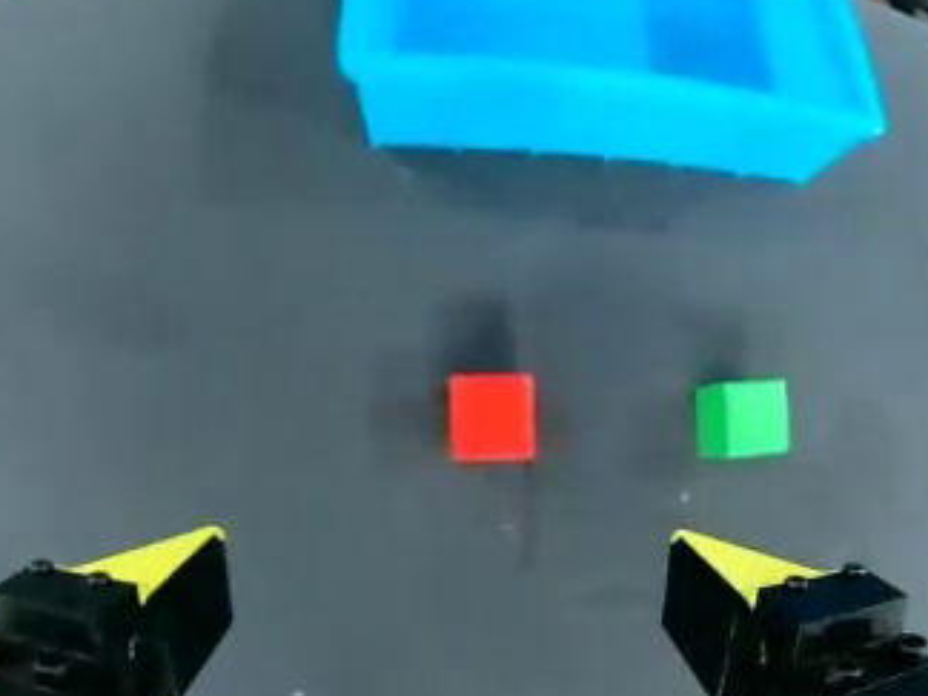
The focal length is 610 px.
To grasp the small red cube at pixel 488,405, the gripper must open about 0.030 m.
